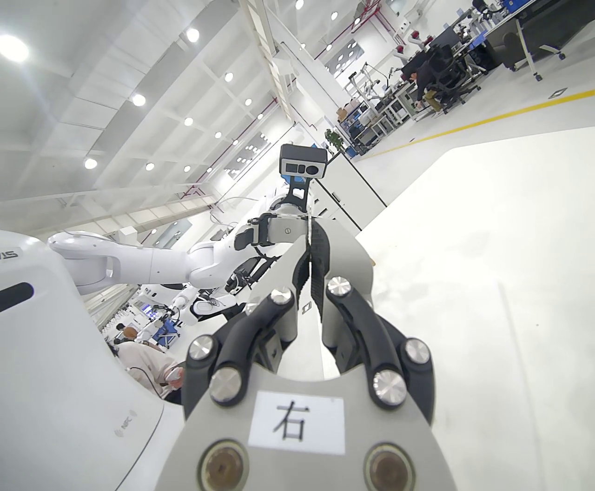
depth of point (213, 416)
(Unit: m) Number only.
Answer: 0.050
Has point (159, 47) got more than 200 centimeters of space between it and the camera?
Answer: yes
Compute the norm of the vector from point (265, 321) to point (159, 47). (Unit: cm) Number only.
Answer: 435.1
